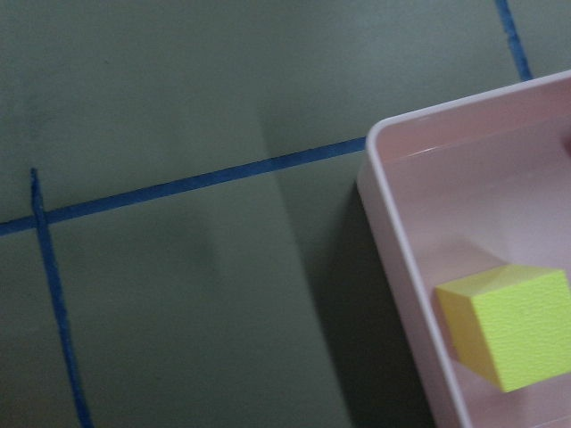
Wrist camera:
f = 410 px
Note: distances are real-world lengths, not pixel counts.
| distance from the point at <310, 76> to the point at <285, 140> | 0.056 m |
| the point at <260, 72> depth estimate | 0.331 m |
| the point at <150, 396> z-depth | 0.313 m |
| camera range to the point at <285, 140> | 0.327 m |
